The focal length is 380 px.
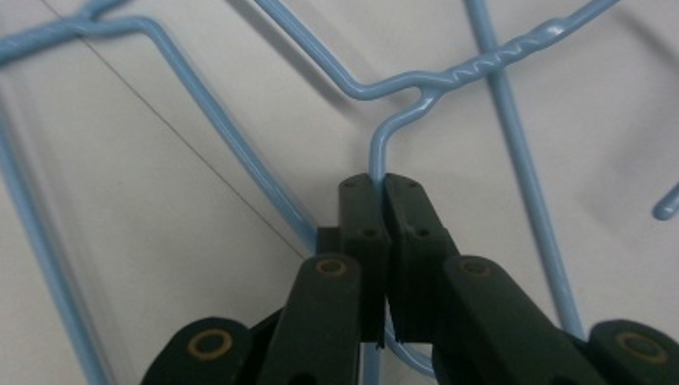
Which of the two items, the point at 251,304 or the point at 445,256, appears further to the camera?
the point at 251,304

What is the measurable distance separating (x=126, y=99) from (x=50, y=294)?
6.3 centimetres

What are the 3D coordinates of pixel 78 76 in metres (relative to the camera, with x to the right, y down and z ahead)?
(-0.079, -0.035, 0.115)

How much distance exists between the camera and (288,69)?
0.376 ft

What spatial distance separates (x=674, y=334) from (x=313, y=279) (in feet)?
0.389

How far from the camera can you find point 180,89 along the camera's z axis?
115 mm

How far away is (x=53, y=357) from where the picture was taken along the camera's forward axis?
0.117 m

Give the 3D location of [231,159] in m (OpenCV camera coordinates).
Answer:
(-0.032, -0.010, 0.115)

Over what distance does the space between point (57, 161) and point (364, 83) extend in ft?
0.315

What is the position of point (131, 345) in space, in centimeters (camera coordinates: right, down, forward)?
(-6.3, 4.6, 11.7)

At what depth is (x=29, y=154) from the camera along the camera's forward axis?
0.116 meters

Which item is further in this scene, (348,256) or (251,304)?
(251,304)

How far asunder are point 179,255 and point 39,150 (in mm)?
53

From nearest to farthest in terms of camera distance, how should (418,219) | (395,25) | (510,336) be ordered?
(510,336) < (418,219) < (395,25)

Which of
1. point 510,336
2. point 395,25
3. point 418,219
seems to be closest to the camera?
point 510,336

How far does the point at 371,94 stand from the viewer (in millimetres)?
114

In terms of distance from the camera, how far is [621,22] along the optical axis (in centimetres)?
11.3

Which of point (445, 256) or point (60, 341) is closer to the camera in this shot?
point (445, 256)

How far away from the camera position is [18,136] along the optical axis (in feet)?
0.380

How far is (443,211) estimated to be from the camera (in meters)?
0.115

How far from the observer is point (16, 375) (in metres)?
0.117

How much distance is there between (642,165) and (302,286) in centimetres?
11.2

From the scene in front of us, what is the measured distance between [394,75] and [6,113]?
118mm
